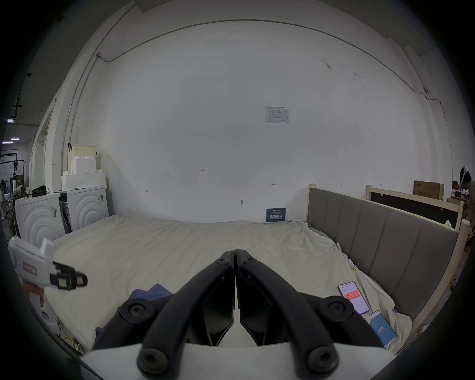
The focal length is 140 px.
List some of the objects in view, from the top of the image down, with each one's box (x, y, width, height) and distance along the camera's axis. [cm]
- white paper sign: [265, 106, 25, 17]; 112.9 cm
- dark blue box: [266, 208, 20, 14]; 122.8 cm
- dark blue cloth: [95, 284, 77, 57]; 37.2 cm

